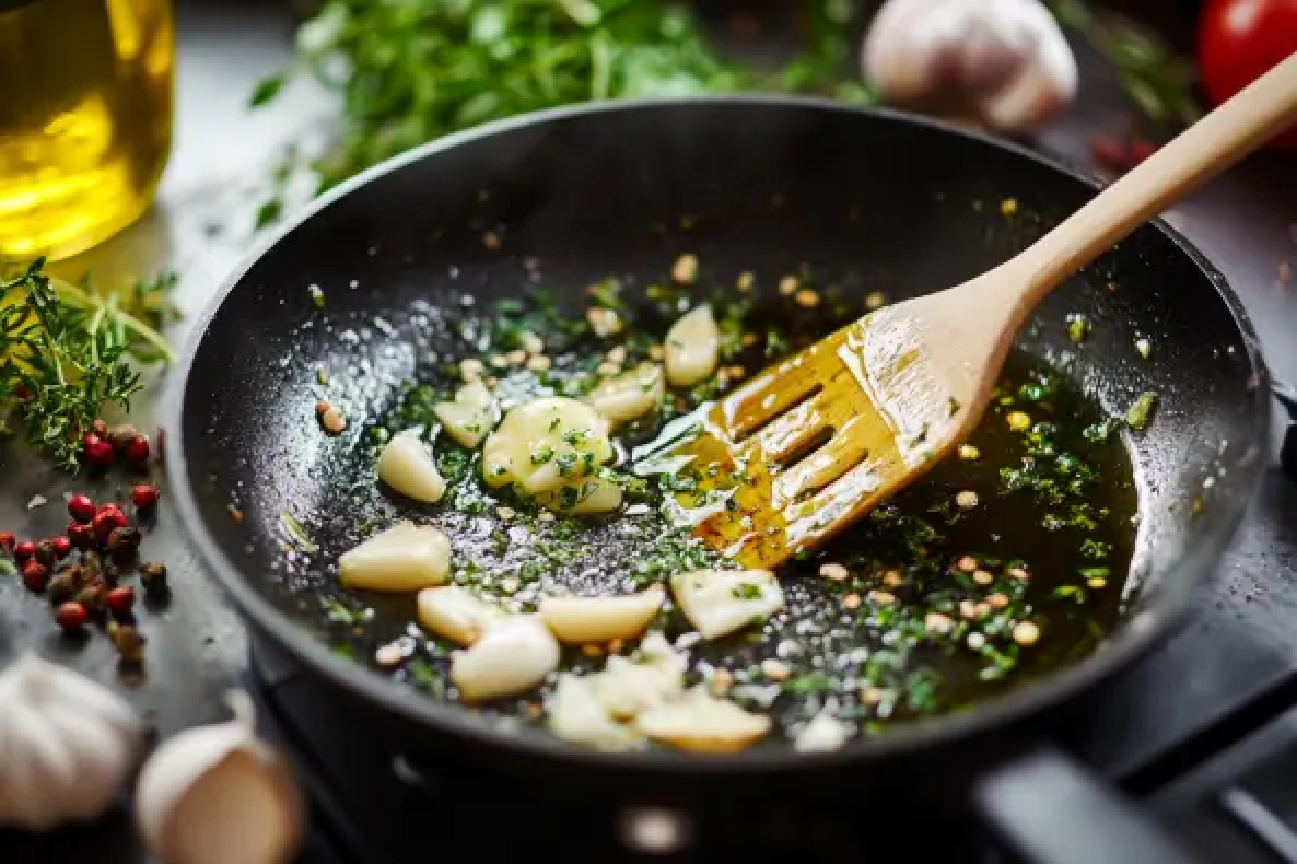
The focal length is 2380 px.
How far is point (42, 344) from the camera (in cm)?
65.1
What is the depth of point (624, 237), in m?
0.73
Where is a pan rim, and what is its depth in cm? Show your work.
Position in the image: (672, 760)
Opposite edges: (173, 488), (1232, 541)
Size in the image = √((1232 - 173)² + (541 - 488)²) = 1060 px
True size ≈ 22.8 cm
Distance = focal length · true size / size in the image = 2380 · 22.8 / 1060 = 51.2 cm
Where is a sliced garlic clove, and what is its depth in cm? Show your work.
Position in the image: (703, 725)
Opposite edges: (635, 718), (768, 729)
Size in the image = √((768 - 635)² + (729 - 718)²) = 133 px
True size ≈ 3.1 cm
Distance = focal length · true size / size in the image = 2380 · 3.1 / 133 = 55.5 cm
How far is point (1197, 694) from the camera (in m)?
0.58
